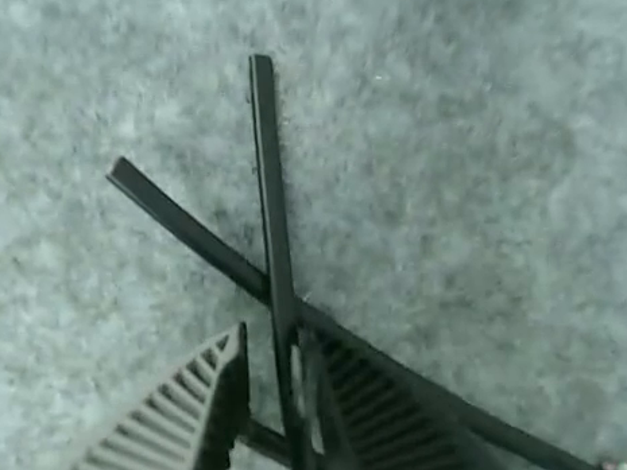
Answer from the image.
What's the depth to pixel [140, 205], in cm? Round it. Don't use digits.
twelve centimetres
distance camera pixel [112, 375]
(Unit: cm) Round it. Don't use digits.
thirteen centimetres
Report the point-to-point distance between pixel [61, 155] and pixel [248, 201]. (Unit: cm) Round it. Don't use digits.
four centimetres
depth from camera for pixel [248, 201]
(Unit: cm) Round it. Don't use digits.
fourteen centimetres
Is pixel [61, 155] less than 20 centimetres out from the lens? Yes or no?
yes
